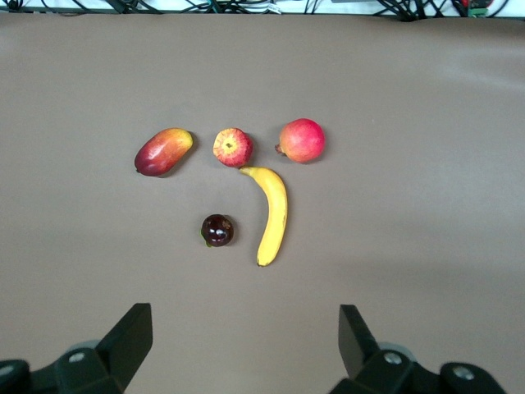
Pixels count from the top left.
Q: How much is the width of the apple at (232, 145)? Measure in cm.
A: Somewhere near 6.6 centimetres.
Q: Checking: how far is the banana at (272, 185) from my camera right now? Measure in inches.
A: Looks like 22.6 inches.
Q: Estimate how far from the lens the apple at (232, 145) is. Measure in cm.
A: I'd estimate 55.2 centimetres.
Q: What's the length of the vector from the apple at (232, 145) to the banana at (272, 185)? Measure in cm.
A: ~10.0 centimetres
